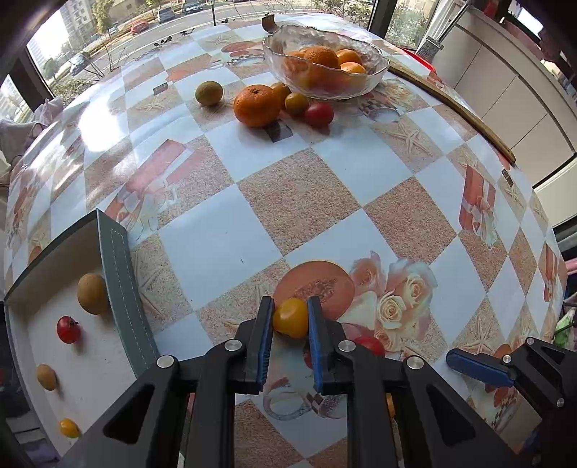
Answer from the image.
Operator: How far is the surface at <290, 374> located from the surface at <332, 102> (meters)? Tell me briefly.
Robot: About 0.232 meters apart.
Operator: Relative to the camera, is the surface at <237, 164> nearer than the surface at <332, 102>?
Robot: Yep
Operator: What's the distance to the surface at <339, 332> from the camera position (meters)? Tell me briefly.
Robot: About 0.093 meters.
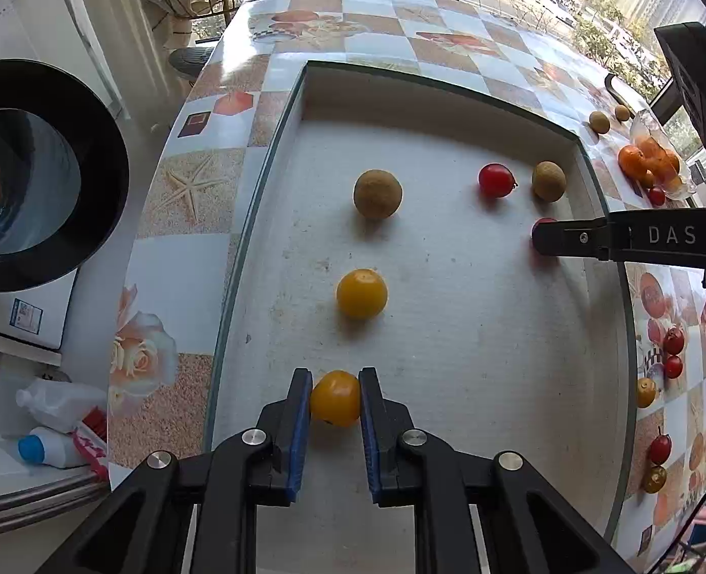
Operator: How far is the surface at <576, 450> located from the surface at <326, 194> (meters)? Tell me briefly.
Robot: About 0.209 meters apart.
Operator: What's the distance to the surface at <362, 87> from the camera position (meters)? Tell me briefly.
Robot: About 0.177 meters.
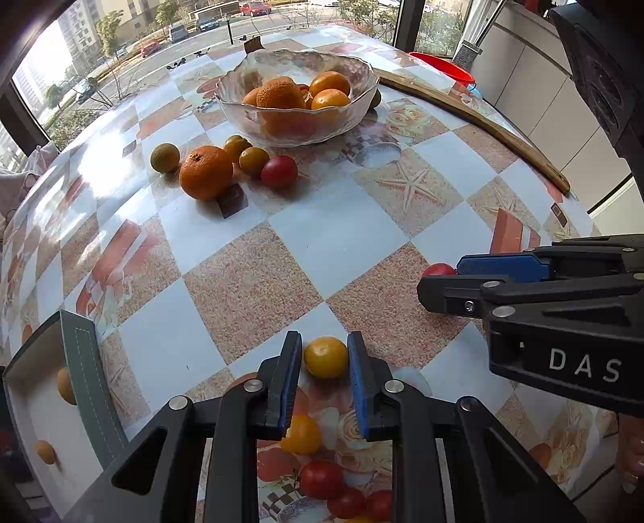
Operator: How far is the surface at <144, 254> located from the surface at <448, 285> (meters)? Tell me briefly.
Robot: About 0.190 meters apart.
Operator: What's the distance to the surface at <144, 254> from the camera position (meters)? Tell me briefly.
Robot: About 0.143 meters.
